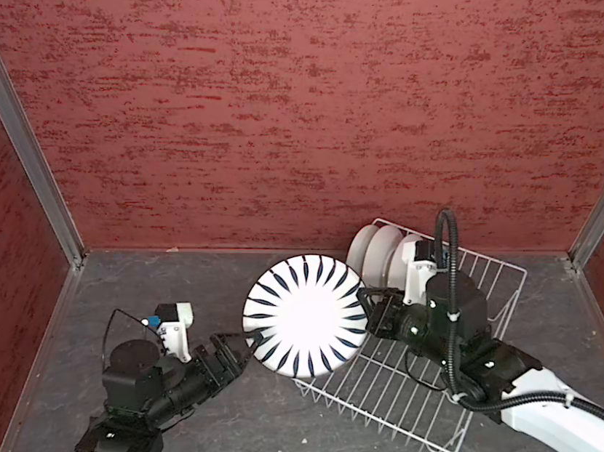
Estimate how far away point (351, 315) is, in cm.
80.9
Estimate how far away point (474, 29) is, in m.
0.882
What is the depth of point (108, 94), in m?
0.979
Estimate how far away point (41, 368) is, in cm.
108.7
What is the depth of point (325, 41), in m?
0.893
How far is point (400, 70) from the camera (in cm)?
93.0
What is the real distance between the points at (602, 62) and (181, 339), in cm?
87.2
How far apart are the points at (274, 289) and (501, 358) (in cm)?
37.1
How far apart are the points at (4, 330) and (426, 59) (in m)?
0.917
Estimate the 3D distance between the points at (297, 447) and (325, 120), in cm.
61.3
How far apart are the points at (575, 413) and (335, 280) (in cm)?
40.5
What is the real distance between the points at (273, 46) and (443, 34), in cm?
28.7
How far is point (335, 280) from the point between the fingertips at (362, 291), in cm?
4.9
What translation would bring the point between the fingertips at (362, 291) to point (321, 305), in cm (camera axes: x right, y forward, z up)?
-6.2, 2.2, -2.2
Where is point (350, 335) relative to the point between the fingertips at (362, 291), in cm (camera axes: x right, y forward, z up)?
-1.9, -1.4, -6.7
